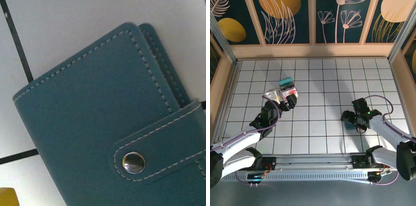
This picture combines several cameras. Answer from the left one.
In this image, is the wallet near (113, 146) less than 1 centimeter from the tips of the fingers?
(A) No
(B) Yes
A
